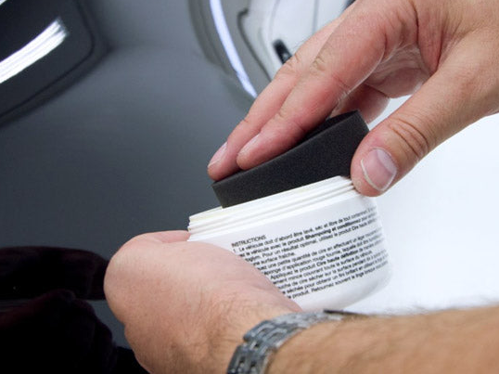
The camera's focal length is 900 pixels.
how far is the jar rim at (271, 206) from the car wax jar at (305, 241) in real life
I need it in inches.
0.9 inches
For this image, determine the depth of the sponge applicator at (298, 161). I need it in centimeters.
42.9 centimeters
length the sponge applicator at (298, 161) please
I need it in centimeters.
7.8 centimeters
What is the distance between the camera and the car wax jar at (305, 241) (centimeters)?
39.7 centimeters
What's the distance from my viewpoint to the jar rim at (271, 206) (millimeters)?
401 millimeters
